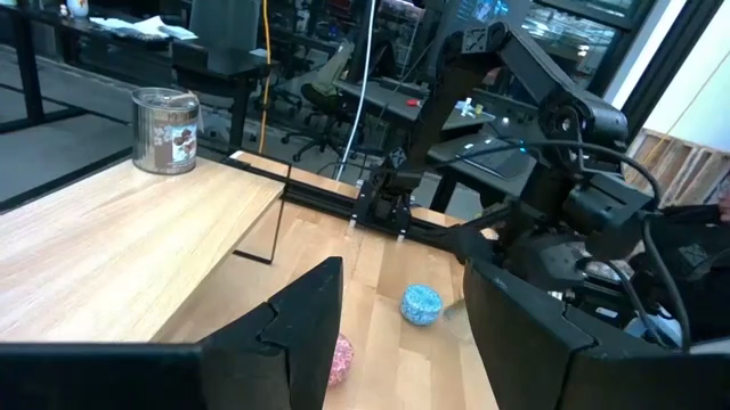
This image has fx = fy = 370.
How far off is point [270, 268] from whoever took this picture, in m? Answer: 0.599 metres
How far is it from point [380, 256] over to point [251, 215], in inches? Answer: 12.7 inches
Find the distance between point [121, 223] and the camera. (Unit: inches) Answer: 14.7 inches
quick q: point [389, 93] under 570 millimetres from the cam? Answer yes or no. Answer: no
